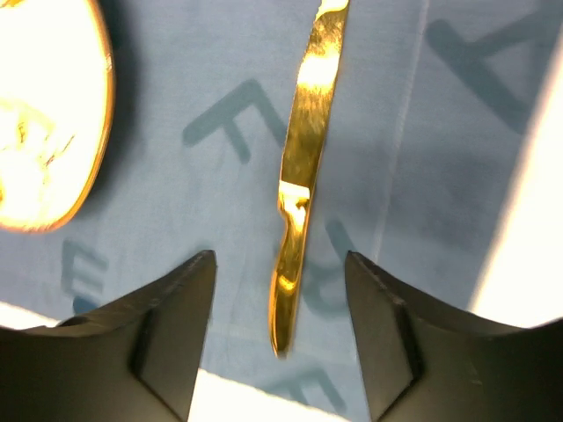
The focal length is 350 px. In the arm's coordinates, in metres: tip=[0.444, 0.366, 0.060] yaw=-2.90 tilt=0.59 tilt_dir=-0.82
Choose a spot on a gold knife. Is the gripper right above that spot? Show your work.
Gold knife: at (308, 127)
Going straight down, the gripper lands at: (304, 222)
Offset right in the image: about 0.001 m
Offset up in the image: about 0.051 m
Image right, in the arm's axes = (cos(yaw), sin(yaw)) = (cos(-2.90), sin(-2.90)) = (-0.971, -0.239)
Image up, in the arm's axes = (-sin(yaw), cos(yaw)) = (0.239, -0.971)
Move = offset right * image right + offset up * image up = 0.001 * (-0.971, -0.239) + 0.051 * (0.239, -0.971) = (0.011, -0.050) m
Target = tip + move = (0.444, 0.366) + (0.011, -0.050) = (0.455, 0.316) m
Length of the move = sqrt(0.011^2 + (-0.050)^2) = 0.051 m
Lined up (within 0.02 m)? 0.051 >= 0.02, so no
